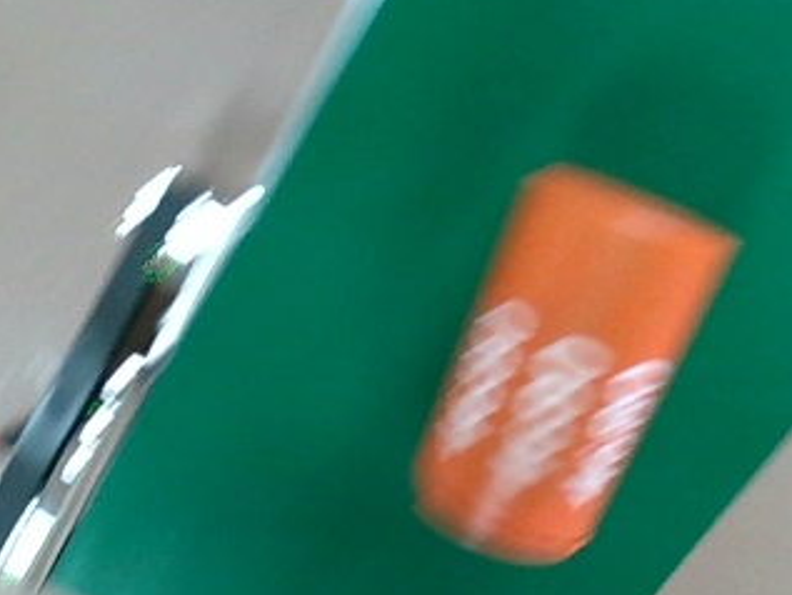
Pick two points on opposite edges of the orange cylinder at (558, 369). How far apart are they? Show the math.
Actual size: about 4.4 cm
Edge pixels: (469, 328), (652, 413)
Size in the image = sqrt((652 - 469)^2 + (413 - 328)^2) = 202 px
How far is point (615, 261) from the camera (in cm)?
19.1
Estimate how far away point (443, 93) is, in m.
0.220
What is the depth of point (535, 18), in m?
0.213
